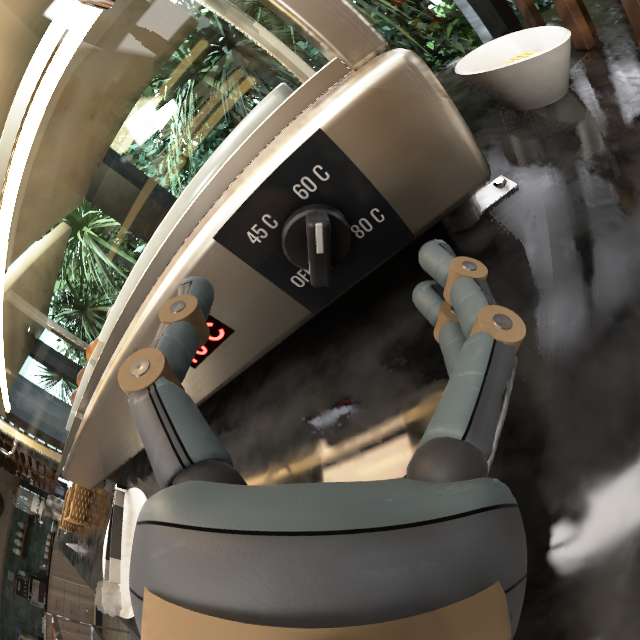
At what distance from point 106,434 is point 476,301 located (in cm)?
44.0

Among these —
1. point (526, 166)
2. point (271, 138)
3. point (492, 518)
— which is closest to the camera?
point (492, 518)

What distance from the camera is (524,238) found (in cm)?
14.5

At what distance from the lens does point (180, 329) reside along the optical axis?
90 millimetres

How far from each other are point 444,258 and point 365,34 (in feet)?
0.451

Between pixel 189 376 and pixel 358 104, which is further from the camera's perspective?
pixel 189 376

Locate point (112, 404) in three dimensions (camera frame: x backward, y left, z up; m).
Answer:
(-0.264, 0.227, -0.093)

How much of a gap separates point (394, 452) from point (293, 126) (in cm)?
17.9

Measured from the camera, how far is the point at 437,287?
11.6 centimetres

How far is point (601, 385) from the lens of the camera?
8.2 cm

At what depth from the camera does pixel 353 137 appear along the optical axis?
12.8 cm

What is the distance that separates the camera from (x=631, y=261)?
8.7 centimetres

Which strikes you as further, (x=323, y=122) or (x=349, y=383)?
(x=349, y=383)

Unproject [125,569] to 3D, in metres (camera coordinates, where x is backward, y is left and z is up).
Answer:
(-0.254, 0.279, -0.357)

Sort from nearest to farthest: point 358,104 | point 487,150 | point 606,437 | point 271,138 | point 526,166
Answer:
point 606,437 → point 358,104 → point 271,138 → point 526,166 → point 487,150

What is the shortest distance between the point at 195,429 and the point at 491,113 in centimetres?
36.7

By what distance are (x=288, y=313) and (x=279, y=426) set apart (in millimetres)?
88

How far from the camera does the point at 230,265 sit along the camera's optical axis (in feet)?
0.561

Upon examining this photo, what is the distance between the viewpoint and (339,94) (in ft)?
0.381

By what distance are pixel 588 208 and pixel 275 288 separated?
0.203 metres

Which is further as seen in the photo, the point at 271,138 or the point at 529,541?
the point at 271,138

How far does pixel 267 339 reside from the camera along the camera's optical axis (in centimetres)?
21.5

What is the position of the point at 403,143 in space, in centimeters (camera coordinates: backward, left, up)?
(-13.0, -4.3, 9.0)
